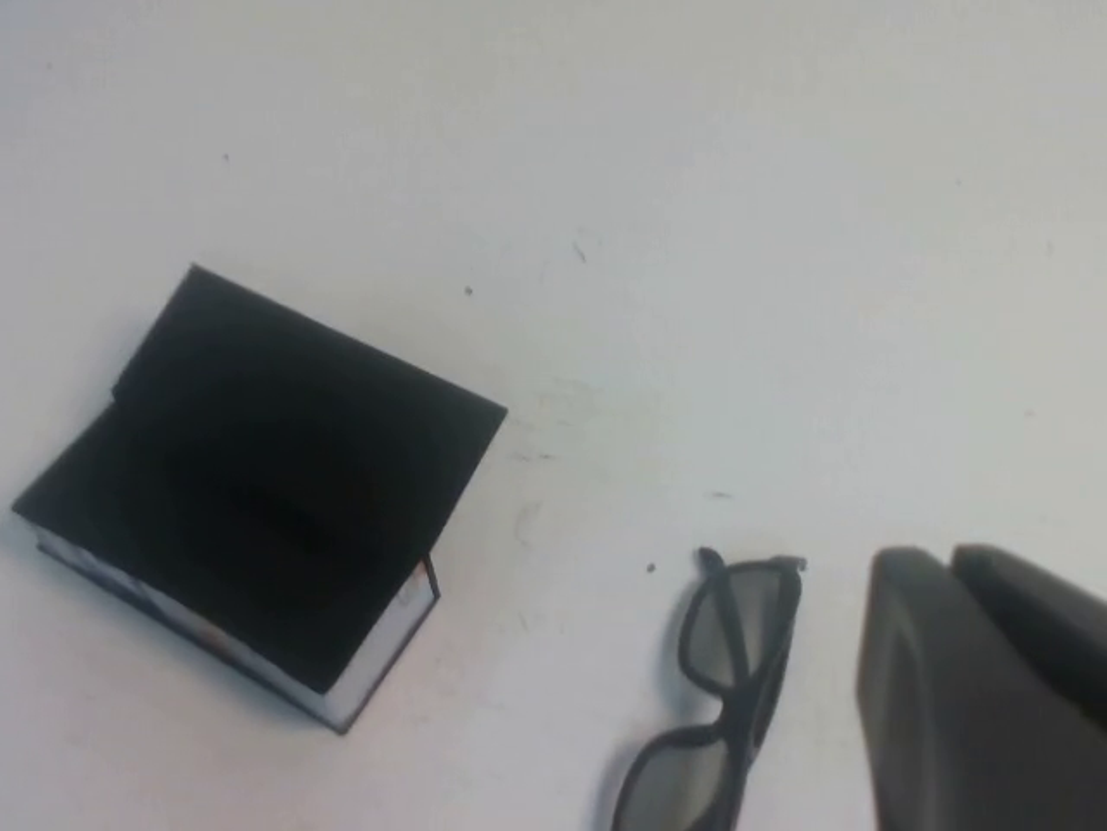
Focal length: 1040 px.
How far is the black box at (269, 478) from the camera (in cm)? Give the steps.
Physical size ≈ 13.7 cm
Edges: (177, 630), (354, 341)
Size in pixels = √((354 - 177)² + (630 - 341)²) = 339 px
Depth = focal length · physical size / size in pixels = 1040 · 13.7 / 339 = 42.0 cm
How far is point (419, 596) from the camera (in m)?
0.42
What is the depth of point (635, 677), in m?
0.41
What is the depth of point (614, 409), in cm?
48.2
